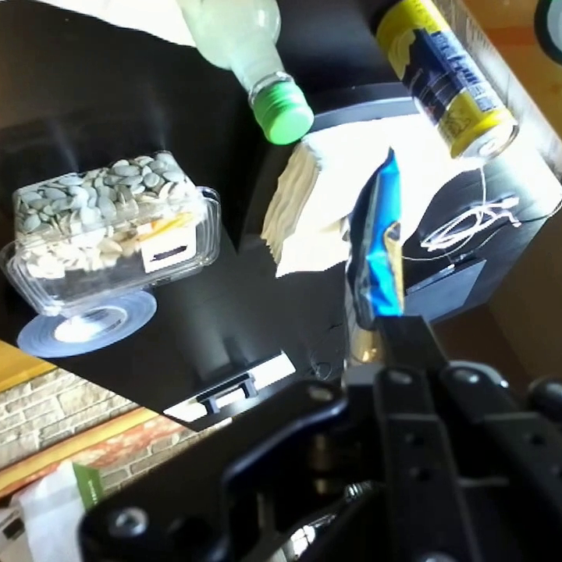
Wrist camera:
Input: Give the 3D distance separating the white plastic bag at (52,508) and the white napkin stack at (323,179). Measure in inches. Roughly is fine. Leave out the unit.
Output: 86
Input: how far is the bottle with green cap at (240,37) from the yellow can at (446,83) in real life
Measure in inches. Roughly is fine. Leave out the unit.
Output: 9
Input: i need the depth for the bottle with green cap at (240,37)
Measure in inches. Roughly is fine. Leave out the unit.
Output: 11
